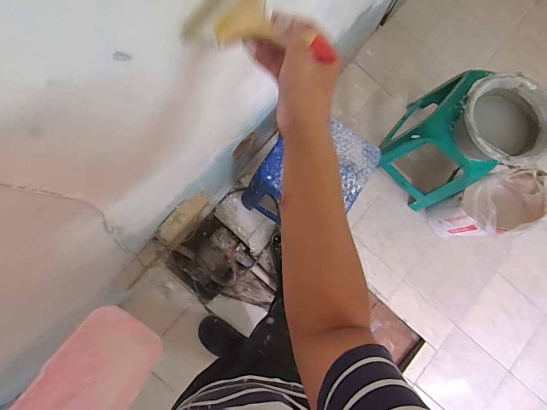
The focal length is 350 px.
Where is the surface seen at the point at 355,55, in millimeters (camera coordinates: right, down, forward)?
(340, -621, 1426)

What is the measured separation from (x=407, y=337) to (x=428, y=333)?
0.091 m

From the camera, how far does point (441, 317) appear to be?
55.66 inches

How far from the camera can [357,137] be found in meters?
0.962

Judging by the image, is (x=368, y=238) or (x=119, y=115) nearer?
(x=119, y=115)

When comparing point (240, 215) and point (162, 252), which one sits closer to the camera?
point (162, 252)

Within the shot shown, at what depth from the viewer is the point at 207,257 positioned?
4.549ft

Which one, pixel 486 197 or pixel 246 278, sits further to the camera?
pixel 246 278

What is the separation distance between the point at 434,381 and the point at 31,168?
5.083 feet

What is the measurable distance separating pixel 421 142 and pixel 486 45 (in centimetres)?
77.6

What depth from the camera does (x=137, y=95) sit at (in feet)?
1.464

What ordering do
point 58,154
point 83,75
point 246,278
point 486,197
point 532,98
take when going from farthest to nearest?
point 246,278 → point 486,197 → point 532,98 → point 58,154 → point 83,75

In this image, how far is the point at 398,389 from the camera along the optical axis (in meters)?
0.287

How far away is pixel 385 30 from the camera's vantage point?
1502 mm

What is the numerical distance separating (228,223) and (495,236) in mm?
956

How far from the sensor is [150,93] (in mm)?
463

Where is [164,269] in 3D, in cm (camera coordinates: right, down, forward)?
(-42.6, 25.2, 138.4)

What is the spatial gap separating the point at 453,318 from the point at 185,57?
144.3 cm

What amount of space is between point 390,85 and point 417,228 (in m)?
0.623

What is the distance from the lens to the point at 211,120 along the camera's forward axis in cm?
72.2

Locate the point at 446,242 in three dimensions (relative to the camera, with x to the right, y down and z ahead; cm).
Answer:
(71.3, 15.2, 139.4)

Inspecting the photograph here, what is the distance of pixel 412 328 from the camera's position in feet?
4.633

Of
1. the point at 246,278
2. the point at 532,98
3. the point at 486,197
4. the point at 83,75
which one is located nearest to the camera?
the point at 83,75
